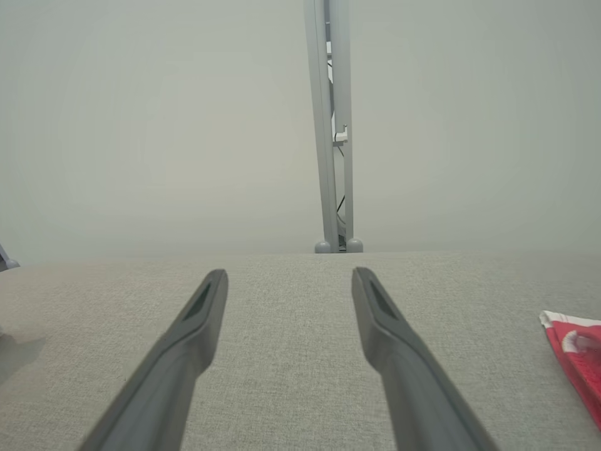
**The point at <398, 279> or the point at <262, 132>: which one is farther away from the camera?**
That's the point at <262, 132>.

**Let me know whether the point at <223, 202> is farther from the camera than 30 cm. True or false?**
true

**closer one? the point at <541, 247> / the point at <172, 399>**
Closer: the point at <172, 399>

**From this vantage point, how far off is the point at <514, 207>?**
66.0 cm, roughly.

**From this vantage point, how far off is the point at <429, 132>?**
The depth is 62.7 cm.

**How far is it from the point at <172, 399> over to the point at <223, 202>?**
About 70.0 cm.

